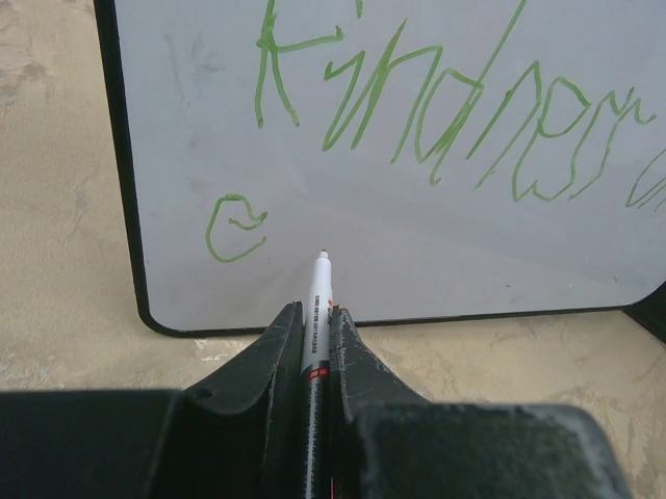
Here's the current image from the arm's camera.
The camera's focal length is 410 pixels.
[INFO] measured depth of the point at (259, 339): 10 cm
[INFO] camera range to the point at (624, 318): 43 cm
[INFO] the point at (583, 148) z-depth: 21 cm
[INFO] the point at (563, 131) depth (from camera): 20 cm
[INFO] estimated depth of the point at (335, 197): 19 cm
[INFO] depth gap the point at (29, 215) vs the point at (159, 68): 11 cm
